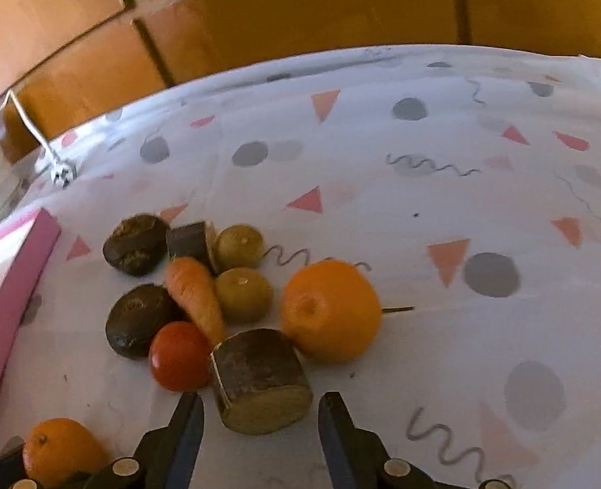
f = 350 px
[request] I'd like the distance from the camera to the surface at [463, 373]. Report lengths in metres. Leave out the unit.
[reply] 0.124
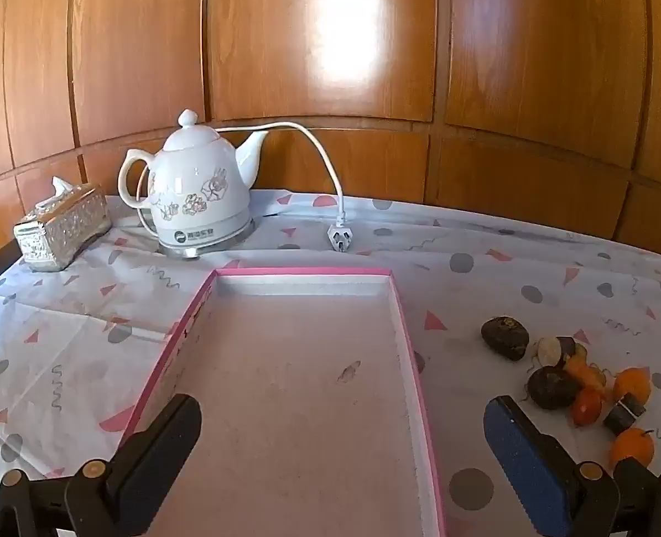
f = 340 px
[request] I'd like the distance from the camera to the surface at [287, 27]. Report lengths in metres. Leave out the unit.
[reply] 0.432
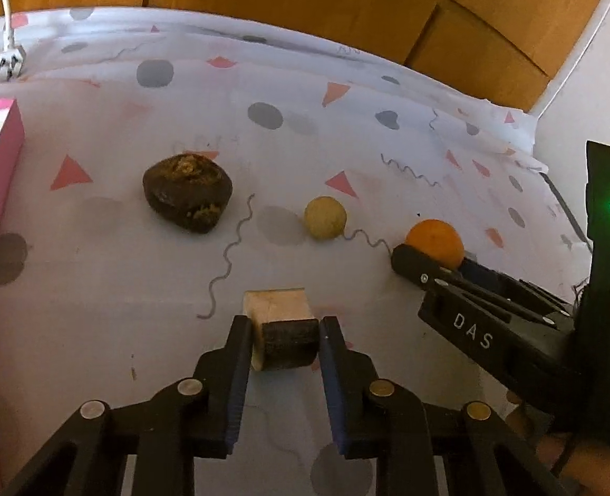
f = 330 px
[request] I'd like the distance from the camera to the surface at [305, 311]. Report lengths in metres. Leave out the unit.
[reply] 0.122
